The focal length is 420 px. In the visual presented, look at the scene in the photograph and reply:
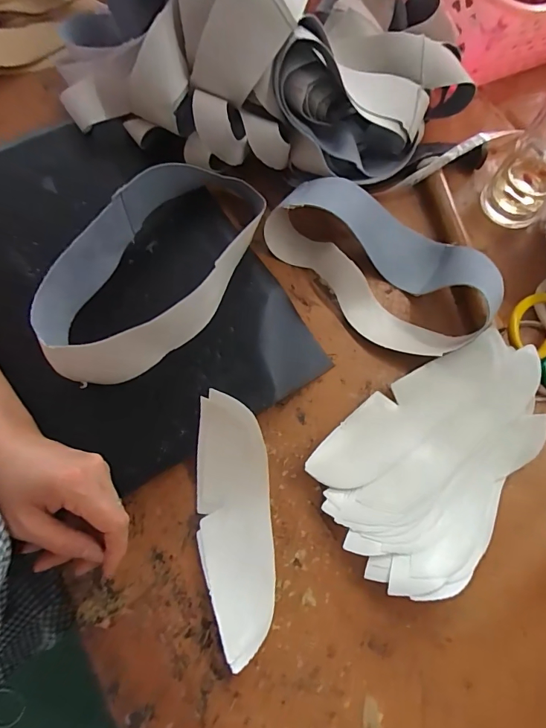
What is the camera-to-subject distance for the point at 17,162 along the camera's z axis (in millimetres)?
447

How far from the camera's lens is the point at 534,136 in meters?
0.488

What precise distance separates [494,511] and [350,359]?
188mm

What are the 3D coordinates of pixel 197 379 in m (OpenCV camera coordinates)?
(-0.070, 0.014, 0.387)

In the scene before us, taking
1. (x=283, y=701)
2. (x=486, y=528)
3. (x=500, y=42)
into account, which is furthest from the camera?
(x=500, y=42)

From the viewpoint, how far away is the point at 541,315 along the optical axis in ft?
1.449

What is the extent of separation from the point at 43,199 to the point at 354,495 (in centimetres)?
43.2

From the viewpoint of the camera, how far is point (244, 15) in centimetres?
35.7

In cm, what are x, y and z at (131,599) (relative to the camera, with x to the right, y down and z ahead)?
(-11.6, 19.3, 34.1)

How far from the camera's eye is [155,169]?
0.391 m

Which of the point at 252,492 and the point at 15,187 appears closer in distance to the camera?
the point at 252,492

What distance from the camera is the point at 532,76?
59.5 centimetres

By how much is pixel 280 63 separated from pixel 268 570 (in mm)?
462

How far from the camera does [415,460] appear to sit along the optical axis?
385 millimetres

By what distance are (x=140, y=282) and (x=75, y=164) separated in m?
0.163

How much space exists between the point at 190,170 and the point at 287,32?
5.94 inches

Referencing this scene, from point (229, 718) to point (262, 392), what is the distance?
10.10 inches

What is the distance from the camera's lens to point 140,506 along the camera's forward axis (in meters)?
0.367

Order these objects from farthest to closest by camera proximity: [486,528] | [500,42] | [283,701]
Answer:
1. [500,42]
2. [486,528]
3. [283,701]

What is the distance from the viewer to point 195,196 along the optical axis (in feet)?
1.485

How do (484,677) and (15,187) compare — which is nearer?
(484,677)

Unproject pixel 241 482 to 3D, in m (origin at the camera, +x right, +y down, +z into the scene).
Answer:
(-0.028, 0.104, 0.363)
